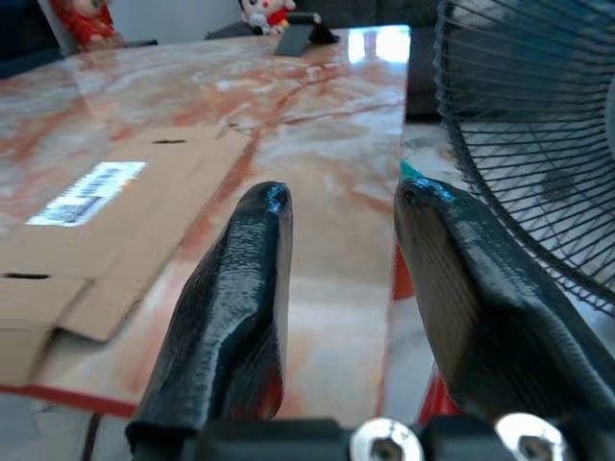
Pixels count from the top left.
### Which sits further from the lens, the surface at (335,97) or the cardboard located at (107,220)?
surface at (335,97)

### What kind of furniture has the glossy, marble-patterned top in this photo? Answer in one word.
Table

### Can you tell how far the surface at (436,351) is from the camera? Use mm. Leave out the unit.
77

### The surface at (228,45) or the surface at (51,257), farther from camera?
surface at (228,45)

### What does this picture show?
Two dark gripper fingers reach toward a glossy marble-patterned table with a flattened piece of cardboard on it, with a dark wire fan guard at the right and small red figurines in the background.

### How far does the surface at (447,24) sit from the cardboard located at (107,220)? Use mm. Leave out the unit.
255

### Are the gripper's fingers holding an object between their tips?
No, there is nothing between the fingertips.

